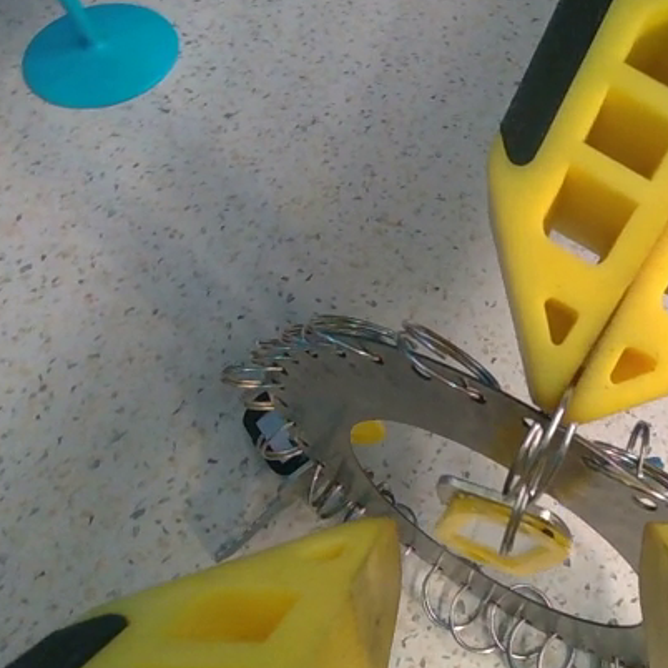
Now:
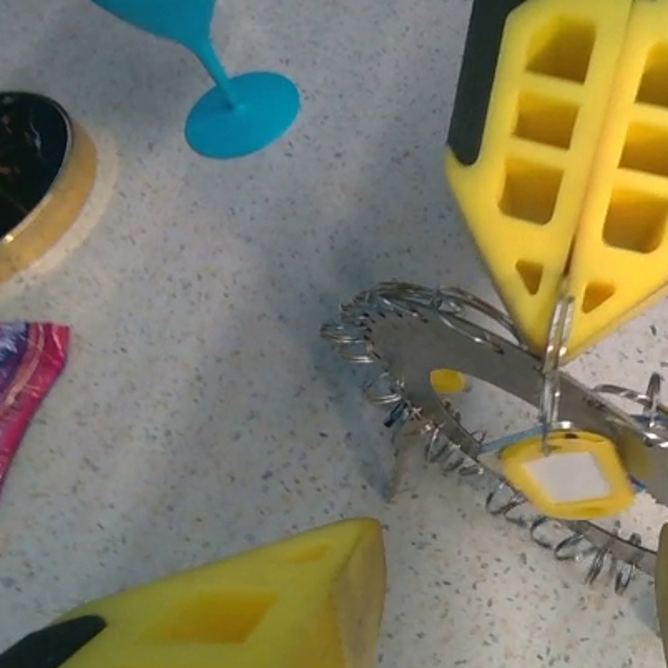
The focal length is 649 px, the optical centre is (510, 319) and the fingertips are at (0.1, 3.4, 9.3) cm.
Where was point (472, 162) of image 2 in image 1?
[525, 162]
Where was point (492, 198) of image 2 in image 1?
[539, 215]
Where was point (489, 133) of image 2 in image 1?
[556, 131]
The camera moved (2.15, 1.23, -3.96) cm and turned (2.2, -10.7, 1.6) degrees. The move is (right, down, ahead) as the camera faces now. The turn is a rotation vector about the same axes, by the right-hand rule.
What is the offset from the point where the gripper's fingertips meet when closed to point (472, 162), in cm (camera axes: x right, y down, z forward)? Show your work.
Same point in image 1: (525, 162)
Lens distortion: small
Corrected for the turn = (525, 162) rotated by (-2.2, 10.7, -1.6) degrees = (643, 183)
Disparity in x = 643 - 472 = 171 px
Pixels from centre = 643 - 510 = 133 px
Depth = (focal length × move right - pixels from centre × move ahead) / disparity = (649 × 2.15 - 133 × (-3.96)) / 171 = (1395.35 - (-526.68)) / 171 = 1922.03 / 171 = 11.2 cm
Right of the camera = (x - centre x) × depth / focal length = (472 - 510) × 11.2 / 649 = -0.7 cm
Down from the camera = (y - centre y) × depth / focal length = (162 - 319) × 11.2 / 649 = -2.7 cm
From the fingertips = (right, down, depth) - fingertips = (-0.7, -2.7, 11.2) - (0.1, 3.4, 9.3) = (-0.8, -6.1, 1.9) cm
If I closed now, would that point be between the fingertips? no
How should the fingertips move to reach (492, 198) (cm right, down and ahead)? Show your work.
Same point in image 1: (539, 215)
Lens distortion: small
Corrected for the turn = (539, 215) rotated by (-2.2, 10.7, -1.6) degrees = (660, 236)
Disparity in x = 660 - 492 = 168 px
Pixels from centre = 660 - 510 = 150 px
Depth = (focal length × move right - pixels from centre × move ahead) / disparity = (649 × 2.15 - 150 × (-3.96)) / 168 = (1395.35 - (-594)) / 168 = 1989.35 / 168 = 11.8 cm
Right of the camera = (x - centre x) × depth / focal length = (492 - 510) × 11.8 / 649 = -0.3 cm
Down from the camera = (y - centre y) × depth / focal length = (198 - 319) × 11.8 / 649 = -2.2 cm
From the fingertips = (right, down, depth) - fingertips = (-0.3, -2.2, 11.8) - (0.1, 3.4, 9.3) = (-0.4, -5.6, 2.5) cm
If I closed now, would that point be between the fingertips? no
